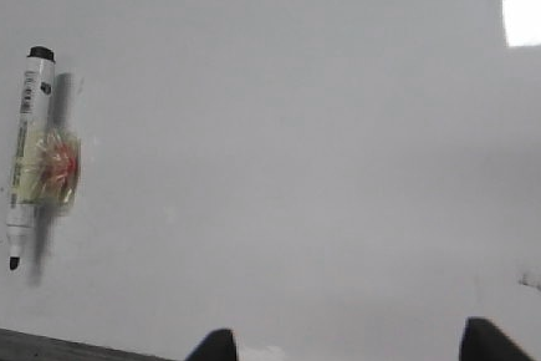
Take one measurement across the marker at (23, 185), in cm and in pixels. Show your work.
Physical size ≈ 13.5 cm
Edges: (12, 269), (43, 47)
Size in the image = sqrt((43 - 12)^2 + (269 - 47)^2) = 224 px
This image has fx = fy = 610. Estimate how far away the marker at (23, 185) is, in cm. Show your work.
Depth = focal length * physical size / size in the image = 610 * 13.5 / 224 = 36.8 cm
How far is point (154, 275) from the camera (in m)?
0.34
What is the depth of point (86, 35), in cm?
38.0
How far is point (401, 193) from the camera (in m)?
0.28
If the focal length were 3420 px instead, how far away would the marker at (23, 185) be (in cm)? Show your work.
Depth = focal length * physical size / size in the image = 3420 * 13.5 / 224 = 206.1 cm
